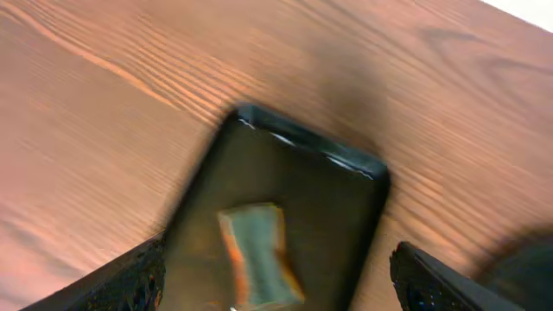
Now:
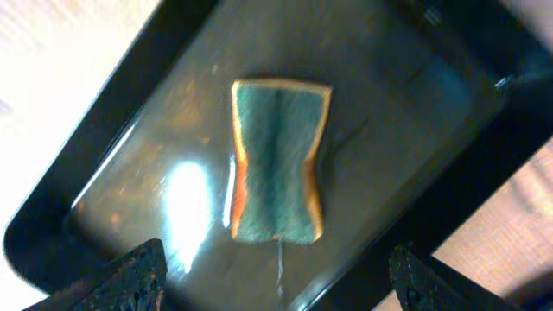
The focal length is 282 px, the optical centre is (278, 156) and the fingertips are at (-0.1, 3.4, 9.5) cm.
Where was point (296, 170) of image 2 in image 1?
[268, 255]
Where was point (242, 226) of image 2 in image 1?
[247, 304]
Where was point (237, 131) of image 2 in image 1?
[228, 242]
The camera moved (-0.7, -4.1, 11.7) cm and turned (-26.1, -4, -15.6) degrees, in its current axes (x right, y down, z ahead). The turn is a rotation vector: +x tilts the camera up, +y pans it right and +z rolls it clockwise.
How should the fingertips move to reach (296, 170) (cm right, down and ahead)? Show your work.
In image 1: (268, 255)
Lens distortion: small
Without the rotation = (268, 255) rotated by (26.1, 4, 15.6) degrees = (280, 121)
Shift in y = 121 - 170 = -49 px
Pixels from centre = 121 - 156 = -35 px
Depth = (focal length * move down - pixels from centre * move ahead) / shift = (282 * (-4.1) - (-35) * 11.7) / (-49) = (-1156.2 - (-409.5)) / (-49) = -746.7 / (-49) = 15.2 cm
Right of the camera = (x - centre x) * depth / focal length = (296 - 278) * 15.2 / 282 = 1.0 cm
Down from the camera = (y - centre y) * depth / focal length = (170 - 156) * 15.2 / 282 = 0.8 cm
From the fingertips = (right, down, depth) - fingertips = (1.0, 0.8, 15.2) - (-0.1, 3.4, 9.5) = (1.1, -2.6, 5.7) cm
Is that point where the fingertips would close? no
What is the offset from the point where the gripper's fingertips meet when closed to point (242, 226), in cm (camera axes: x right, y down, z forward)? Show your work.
In image 1: (247, 304)
Lens distortion: small
Without the rotation = (247, 304) rotated by (26.1, 4, 15.6) degrees = (251, 155)
Shift in y = 155 - 226 = -71 px
Pixels from centre = 155 - 156 = -1 px
Depth = (focal length * move down - pixels from centre * move ahead) / shift = (282 * (-4.1) - (-1) * 11.7) / (-71) = (-1156.2 - (-11.7)) / (-71) = -1144.5 / (-71) = 16.1 cm
Right of the camera = (x - centre x) * depth / focal length = (242 - 278) * 16.1 / 282 = -2.1 cm
Down from the camera = (y - centre y) * depth / focal length = (226 - 156) * 16.1 / 282 = 4.0 cm
From the fingertips = (right, down, depth) - fingertips = (-2.1, 4.0, 16.1) - (-0.1, 3.4, 9.5) = (-2.0, 0.6, 6.6) cm
Is that point where the fingertips would close? no
